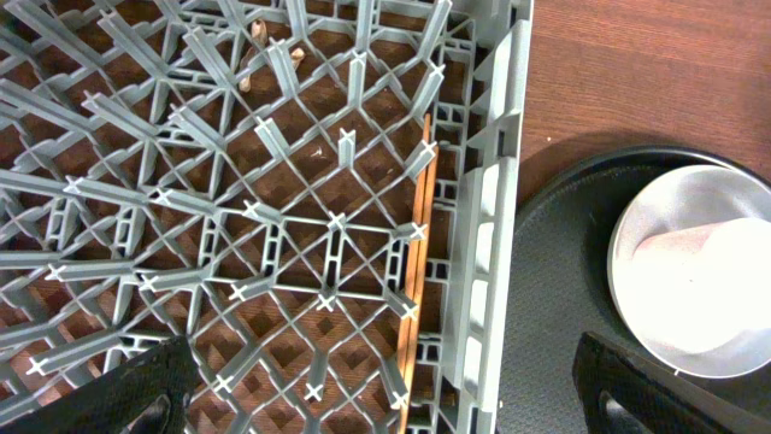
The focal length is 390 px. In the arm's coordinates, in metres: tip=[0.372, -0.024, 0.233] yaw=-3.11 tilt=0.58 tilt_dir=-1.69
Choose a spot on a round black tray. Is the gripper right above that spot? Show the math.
Round black tray: at (560, 306)
Going straight down, the gripper lands at: (358, 290)
Gap right in the picture ≈ 0.181 m
Gap up in the picture ≈ -0.016 m
Picture right, in the arm's axes = (cos(yaw), sin(yaw)) = (cos(-3.11), sin(-3.11)) = (-1.000, -0.032)
Picture up, in the arm's axes = (-sin(yaw), cos(yaw)) = (0.032, -1.000)
Move = gap right × picture right + gap up × picture up = 0.181 × (-1.000, -0.032) + (-0.016) × (0.032, -1.000) = (-0.182, 0.010) m
New position = tip + move = (0.372, -0.024) + (-0.182, 0.010) = (0.190, -0.014) m
Length of the move = √((-0.182)² + 0.010²) = 0.182 m
Lined up (within 0.02 m)? 0.182 ≥ 0.02, so no
